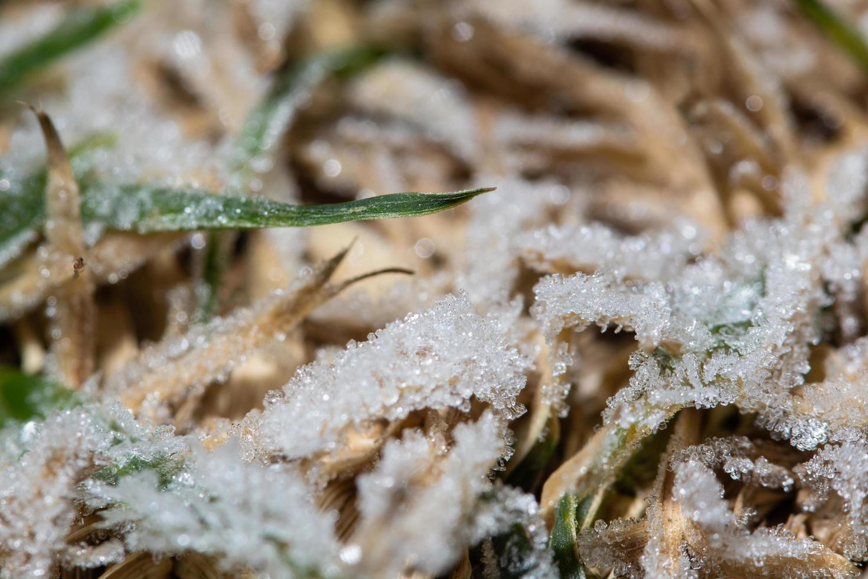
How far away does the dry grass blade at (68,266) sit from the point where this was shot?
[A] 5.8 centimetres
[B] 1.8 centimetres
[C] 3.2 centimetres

A

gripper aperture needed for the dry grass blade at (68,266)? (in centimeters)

0.3 centimetres

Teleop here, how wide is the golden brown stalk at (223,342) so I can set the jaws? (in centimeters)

0.3 centimetres

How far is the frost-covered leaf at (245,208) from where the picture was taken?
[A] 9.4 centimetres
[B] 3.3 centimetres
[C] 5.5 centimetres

C

